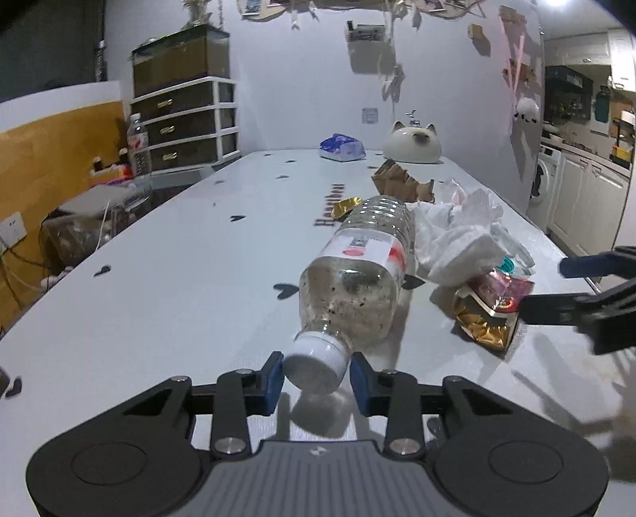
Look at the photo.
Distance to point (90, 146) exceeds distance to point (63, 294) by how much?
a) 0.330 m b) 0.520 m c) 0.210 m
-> b) 0.520 m
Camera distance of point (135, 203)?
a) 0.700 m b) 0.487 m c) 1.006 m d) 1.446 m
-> a) 0.700 m
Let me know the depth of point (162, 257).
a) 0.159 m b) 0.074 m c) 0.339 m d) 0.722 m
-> c) 0.339 m
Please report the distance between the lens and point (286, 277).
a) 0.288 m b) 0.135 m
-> a) 0.288 m
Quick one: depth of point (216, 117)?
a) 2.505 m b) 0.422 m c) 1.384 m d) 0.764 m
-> d) 0.764 m
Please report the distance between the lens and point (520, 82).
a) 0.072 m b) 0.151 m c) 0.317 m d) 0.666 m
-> d) 0.666 m
